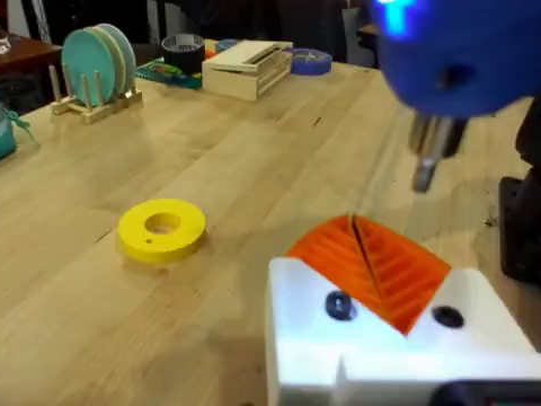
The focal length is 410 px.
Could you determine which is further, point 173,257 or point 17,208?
point 17,208

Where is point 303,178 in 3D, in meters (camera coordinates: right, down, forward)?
(0.043, -0.032, 0.540)

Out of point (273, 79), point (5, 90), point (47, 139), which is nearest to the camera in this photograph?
point (47, 139)

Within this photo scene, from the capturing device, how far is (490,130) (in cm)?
70.8

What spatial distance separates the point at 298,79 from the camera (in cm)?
85.6

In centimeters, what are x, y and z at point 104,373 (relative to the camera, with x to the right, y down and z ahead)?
(-12.3, 12.7, 29.8)

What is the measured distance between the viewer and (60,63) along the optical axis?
4.182ft

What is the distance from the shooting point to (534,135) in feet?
1.257

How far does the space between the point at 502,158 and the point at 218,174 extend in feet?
1.384

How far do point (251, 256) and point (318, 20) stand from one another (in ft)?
4.042

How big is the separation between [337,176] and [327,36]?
3.451 feet

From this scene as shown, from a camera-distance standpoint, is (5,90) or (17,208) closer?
(17,208)

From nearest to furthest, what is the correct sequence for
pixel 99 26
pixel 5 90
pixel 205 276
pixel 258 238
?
pixel 205 276 < pixel 258 238 < pixel 99 26 < pixel 5 90

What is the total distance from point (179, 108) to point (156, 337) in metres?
0.463

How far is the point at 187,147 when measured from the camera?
1.939 ft

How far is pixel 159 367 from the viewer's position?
306mm

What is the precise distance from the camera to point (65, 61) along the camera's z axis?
65.0 cm

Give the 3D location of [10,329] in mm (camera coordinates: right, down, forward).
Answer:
(-210, 103, 322)

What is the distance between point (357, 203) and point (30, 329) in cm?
36.3

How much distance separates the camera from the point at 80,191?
1.588 ft

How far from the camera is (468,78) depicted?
0.252ft

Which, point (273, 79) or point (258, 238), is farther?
point (273, 79)

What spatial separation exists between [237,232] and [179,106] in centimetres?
35.4
